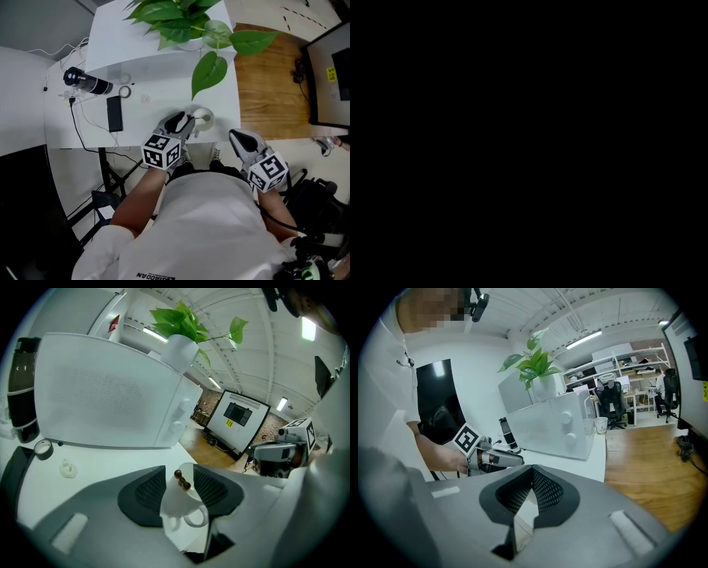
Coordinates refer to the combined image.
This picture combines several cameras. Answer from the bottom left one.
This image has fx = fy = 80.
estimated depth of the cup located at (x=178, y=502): 11 centimetres.
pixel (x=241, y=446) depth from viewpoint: 53 centimetres.
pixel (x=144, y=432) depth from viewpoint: 22 centimetres.
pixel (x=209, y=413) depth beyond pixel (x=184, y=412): 411 centimetres.
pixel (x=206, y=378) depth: 406 centimetres.
